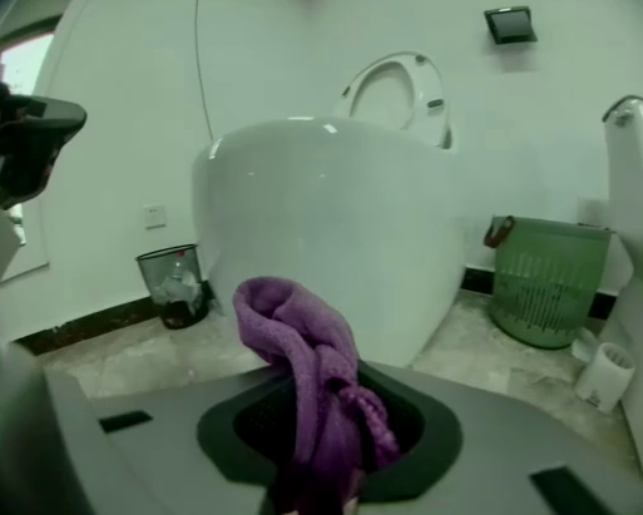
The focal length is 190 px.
Which of the two, the spot at pixel (189, 171) or the purple cloth @ (311, 386), is further from the camera?
=> spot at pixel (189, 171)
By what amount is the spot at pixel (181, 256) deeper than the spot at pixel (164, 297)? I need it in centimetres. Roughly is fine. Leave out the unit.
=> 14
Which is the far one, the spot at pixel (181, 347) or the spot at pixel (454, 120)?
=> spot at pixel (181, 347)
is the camera less than 30 cm away from the spot at pixel (481, 149)
=> No.
What's the camera depth reading for the spot at pixel (260, 332)? I need it in centimetres. Roughly is fine. Leave out the unit.
=> 9
